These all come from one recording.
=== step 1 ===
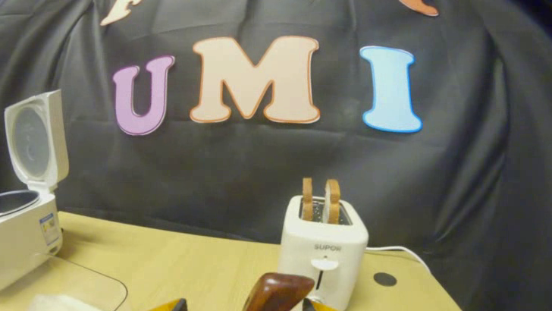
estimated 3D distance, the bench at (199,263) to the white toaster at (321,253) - 287 millimeters
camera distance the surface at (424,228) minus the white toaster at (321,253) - 286 millimeters
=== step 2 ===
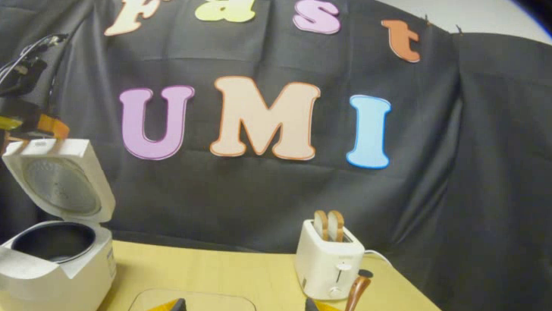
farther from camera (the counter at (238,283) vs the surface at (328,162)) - the surface at (328,162)
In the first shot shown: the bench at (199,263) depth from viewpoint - 431 millimeters
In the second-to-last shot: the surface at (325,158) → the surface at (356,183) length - 114 millimeters
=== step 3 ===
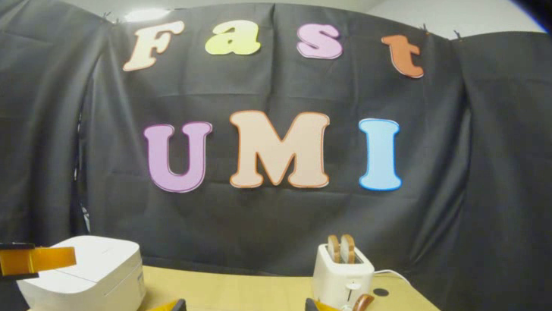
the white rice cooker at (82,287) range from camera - 236 millimeters
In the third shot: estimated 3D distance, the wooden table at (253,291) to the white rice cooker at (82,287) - 504 millimeters
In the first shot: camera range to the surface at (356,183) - 616 millimeters
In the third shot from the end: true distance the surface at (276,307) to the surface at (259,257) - 409 millimeters
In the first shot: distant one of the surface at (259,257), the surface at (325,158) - the surface at (325,158)
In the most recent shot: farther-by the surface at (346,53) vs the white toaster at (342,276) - 468 millimeters
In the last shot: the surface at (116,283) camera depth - 317 millimeters
